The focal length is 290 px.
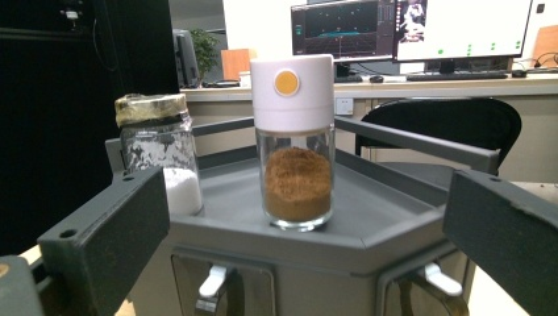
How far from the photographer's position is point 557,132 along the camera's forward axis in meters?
1.29

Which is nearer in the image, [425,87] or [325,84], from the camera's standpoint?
[325,84]

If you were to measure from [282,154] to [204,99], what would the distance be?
165.8 centimetres

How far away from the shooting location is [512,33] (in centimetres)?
141.2

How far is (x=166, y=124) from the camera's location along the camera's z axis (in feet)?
0.79

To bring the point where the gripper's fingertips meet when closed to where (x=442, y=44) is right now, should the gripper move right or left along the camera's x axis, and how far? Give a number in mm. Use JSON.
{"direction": "right", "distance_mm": 879}

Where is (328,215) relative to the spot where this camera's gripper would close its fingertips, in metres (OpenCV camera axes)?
(0.033, 0.042, 0.129)

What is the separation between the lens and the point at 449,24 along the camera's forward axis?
4.917ft

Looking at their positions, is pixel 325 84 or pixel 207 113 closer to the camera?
pixel 325 84

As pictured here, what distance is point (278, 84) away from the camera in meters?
0.20

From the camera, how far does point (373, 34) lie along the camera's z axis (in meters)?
1.65

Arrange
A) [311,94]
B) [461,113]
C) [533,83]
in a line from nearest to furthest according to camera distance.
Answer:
[311,94], [461,113], [533,83]

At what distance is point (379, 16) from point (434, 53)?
36.8 centimetres

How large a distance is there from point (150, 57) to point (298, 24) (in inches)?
35.52

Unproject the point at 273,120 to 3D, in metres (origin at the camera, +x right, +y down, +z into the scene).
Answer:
(-0.004, -0.027, 0.209)

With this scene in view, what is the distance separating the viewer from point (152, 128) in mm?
235

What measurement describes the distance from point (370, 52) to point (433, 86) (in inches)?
17.83

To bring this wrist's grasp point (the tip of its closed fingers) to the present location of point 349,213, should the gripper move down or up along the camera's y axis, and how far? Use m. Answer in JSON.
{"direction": "down", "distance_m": 0.044}

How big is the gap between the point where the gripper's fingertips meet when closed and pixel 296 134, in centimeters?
10.0

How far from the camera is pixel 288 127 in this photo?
207 mm

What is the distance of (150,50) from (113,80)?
23.1cm

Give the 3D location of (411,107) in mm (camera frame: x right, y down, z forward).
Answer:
(410, -156, 881)

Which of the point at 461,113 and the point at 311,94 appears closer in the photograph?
the point at 311,94

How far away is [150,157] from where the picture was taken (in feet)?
0.78

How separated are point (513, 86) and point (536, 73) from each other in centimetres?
25.5

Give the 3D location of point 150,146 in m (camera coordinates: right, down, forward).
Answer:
(-0.106, -0.009, 0.236)

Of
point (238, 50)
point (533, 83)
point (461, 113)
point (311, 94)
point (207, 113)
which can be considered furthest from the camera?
point (238, 50)
